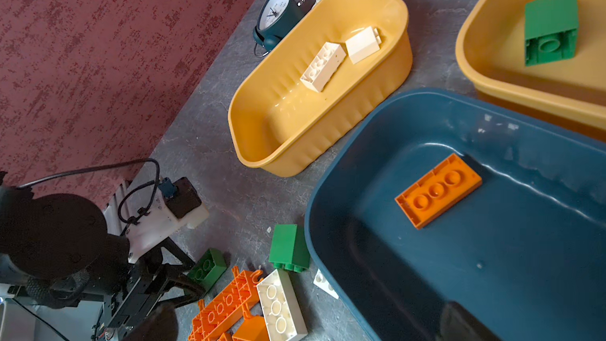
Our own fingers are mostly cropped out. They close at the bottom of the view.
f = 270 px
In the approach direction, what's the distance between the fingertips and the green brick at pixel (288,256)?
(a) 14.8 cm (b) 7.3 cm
(a)
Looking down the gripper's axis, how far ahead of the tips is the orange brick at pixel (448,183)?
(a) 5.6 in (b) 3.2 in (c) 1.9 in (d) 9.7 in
(a)
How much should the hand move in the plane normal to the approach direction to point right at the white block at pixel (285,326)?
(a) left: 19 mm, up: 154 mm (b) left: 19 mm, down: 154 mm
(b)
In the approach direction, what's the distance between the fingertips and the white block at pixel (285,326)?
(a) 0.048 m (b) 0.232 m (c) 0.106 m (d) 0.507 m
(c)
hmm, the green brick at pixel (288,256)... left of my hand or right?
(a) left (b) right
(a)
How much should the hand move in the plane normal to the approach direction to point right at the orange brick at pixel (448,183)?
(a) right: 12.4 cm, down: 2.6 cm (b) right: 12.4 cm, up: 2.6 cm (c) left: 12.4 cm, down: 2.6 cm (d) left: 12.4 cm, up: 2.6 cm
(a)
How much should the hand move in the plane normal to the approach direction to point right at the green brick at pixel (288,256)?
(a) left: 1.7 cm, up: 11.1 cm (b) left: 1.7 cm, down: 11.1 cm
(b)
